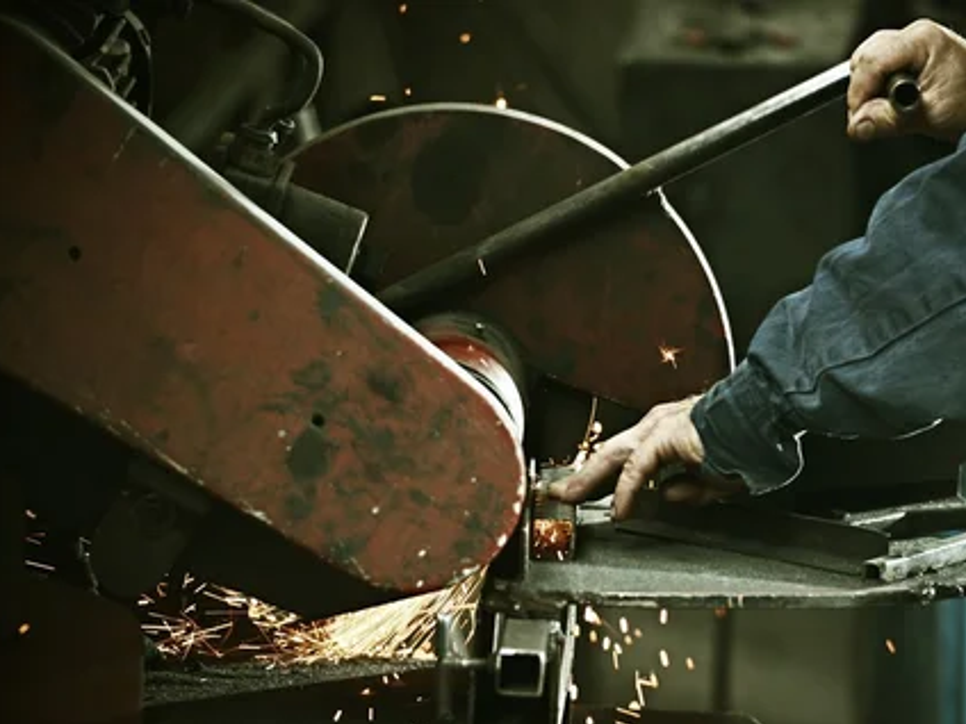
width across the jacket cuff @ 748,431 = 0.11 meters
distance the jacket cuff @ 748,431 to the metal plate @ 709,579 = 0.15 meters
